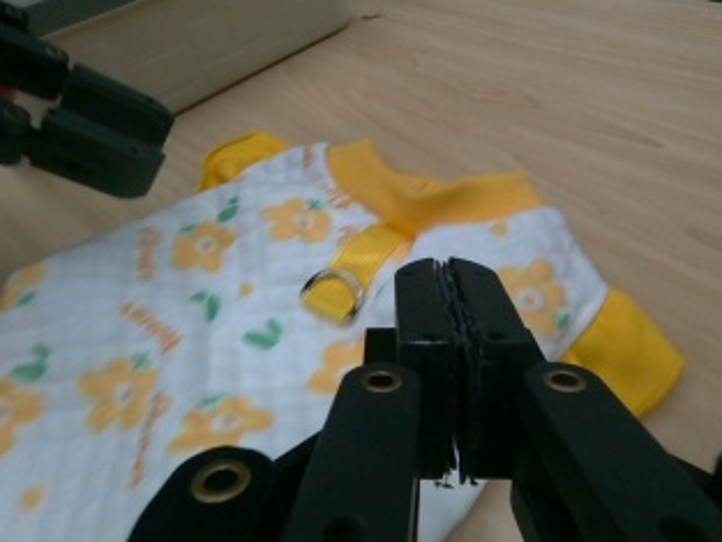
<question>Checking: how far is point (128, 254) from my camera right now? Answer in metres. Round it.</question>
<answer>0.23 metres.</answer>
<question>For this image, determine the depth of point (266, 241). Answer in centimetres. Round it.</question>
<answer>22 centimetres.</answer>
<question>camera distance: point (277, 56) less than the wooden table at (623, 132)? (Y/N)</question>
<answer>N.</answer>
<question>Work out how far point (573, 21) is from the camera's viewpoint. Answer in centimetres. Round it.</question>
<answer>35 centimetres.</answer>
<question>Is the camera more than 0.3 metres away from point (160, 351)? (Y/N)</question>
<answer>N.</answer>
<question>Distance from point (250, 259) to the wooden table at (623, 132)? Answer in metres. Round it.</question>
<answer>0.20 metres.</answer>
